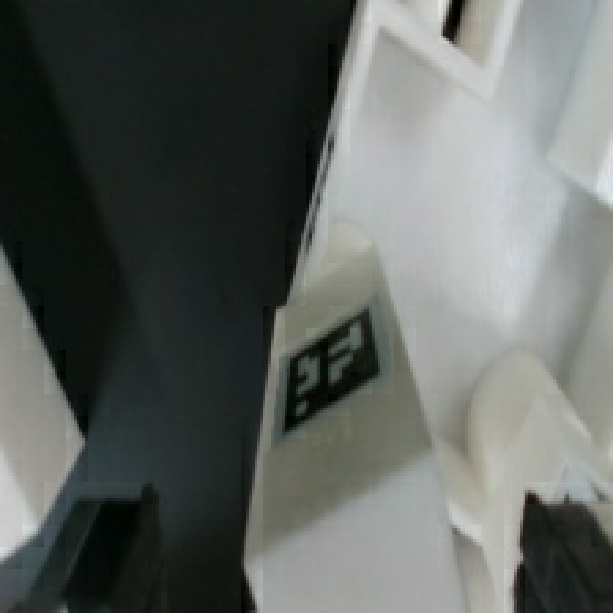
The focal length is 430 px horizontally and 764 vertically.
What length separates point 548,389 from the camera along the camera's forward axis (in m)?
0.139

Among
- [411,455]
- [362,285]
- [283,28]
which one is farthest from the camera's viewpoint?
[283,28]

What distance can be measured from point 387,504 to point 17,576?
175 millimetres

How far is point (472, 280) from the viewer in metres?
0.147

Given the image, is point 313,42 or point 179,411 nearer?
point 313,42

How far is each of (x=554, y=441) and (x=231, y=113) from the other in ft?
0.355

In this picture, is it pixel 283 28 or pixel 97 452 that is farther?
pixel 97 452

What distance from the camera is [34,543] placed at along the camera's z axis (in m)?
0.169

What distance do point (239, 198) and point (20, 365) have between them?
7.8cm

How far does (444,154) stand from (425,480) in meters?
0.092

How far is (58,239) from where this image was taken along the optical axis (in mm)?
145

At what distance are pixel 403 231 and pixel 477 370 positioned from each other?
4.0 centimetres

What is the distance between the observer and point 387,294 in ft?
0.317

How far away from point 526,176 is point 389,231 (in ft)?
0.147

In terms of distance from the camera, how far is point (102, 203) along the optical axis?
5.62 inches

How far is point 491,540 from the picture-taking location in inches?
5.17

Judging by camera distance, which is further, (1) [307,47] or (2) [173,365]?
(2) [173,365]

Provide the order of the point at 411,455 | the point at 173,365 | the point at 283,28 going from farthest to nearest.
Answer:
the point at 173,365 → the point at 283,28 → the point at 411,455

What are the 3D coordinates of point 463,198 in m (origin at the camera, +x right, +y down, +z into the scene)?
(0.050, -0.019, 0.142)

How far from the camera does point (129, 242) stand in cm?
14.5

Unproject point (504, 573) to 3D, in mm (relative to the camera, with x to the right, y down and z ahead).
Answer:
(55, 43, 123)

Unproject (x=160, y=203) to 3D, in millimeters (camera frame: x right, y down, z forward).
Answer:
(-50, -18, 143)

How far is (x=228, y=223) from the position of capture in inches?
5.68
